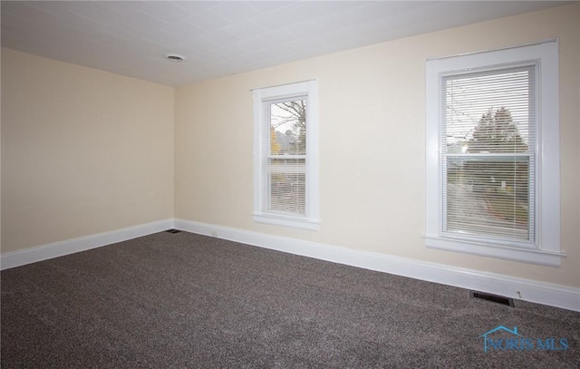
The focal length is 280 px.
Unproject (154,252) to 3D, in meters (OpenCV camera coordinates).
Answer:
(-1.81, 0.91, 3.80)

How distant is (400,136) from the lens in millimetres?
3051

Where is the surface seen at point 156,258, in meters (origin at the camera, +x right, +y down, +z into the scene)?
(-1.68, 0.93, 3.56)

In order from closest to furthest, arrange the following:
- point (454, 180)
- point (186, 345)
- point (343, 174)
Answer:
point (186, 345) → point (454, 180) → point (343, 174)

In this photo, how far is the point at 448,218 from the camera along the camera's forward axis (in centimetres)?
290

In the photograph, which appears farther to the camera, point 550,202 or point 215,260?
point 215,260

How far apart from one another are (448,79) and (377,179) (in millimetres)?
1226

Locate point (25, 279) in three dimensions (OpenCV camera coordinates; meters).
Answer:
(-2.72, 0.98, 2.93)

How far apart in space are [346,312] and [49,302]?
2.55 meters

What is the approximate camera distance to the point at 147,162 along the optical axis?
4.69 m

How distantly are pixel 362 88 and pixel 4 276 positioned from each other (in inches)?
172

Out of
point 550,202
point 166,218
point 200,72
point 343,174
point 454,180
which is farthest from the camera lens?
point 166,218

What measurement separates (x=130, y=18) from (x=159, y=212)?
126 inches

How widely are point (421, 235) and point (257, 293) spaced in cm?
178

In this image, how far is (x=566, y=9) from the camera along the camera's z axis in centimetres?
234

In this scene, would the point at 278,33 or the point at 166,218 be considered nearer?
the point at 278,33

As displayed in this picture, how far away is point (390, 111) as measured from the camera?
10.2ft

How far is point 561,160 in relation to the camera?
7.85 feet

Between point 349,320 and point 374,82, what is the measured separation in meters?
2.44

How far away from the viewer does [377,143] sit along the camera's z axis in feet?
10.4

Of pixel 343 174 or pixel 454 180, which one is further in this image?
pixel 343 174

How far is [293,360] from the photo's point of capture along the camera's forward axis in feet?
5.78

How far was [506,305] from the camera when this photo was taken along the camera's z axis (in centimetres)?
243
